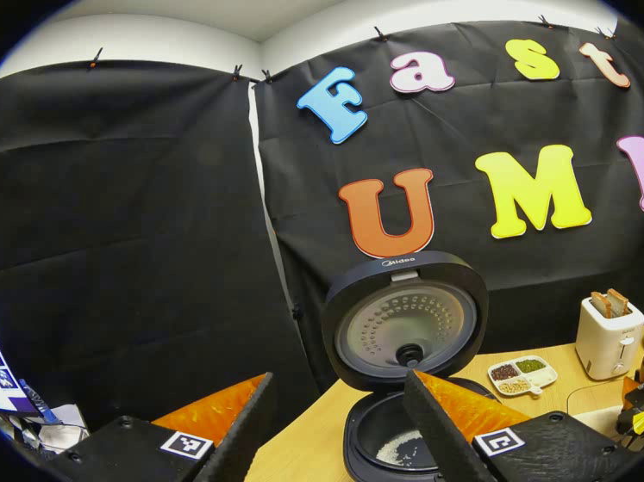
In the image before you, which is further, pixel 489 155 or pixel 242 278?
pixel 242 278

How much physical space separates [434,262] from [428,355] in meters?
0.172

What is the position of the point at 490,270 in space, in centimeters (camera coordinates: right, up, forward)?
(45.3, -8.6, 63.7)

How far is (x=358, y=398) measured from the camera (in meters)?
0.536

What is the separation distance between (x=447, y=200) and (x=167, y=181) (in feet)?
2.782

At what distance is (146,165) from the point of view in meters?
0.702

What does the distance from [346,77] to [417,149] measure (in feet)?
1.507

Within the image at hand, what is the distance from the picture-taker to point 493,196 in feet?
2.137

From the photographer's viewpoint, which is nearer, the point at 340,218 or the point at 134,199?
the point at 134,199

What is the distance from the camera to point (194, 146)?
825 millimetres

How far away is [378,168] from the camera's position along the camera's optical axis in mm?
848

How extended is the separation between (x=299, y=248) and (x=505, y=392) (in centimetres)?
79.1

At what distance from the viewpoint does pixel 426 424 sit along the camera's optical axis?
0.091 meters

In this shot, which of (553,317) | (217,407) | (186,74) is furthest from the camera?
(186,74)

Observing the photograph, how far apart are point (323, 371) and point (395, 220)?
2.344 feet

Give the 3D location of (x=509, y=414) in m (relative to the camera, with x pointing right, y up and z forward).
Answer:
(0.073, -0.078, 0.069)

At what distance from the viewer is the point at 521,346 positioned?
57.3cm

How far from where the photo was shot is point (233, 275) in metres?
0.873

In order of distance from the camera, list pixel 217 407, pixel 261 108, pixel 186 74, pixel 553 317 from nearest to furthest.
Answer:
pixel 217 407, pixel 553 317, pixel 186 74, pixel 261 108

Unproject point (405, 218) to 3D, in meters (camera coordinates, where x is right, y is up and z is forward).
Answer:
(0.250, 0.080, 0.798)

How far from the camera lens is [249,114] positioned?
1.015 metres

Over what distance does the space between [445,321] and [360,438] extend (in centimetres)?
21.1
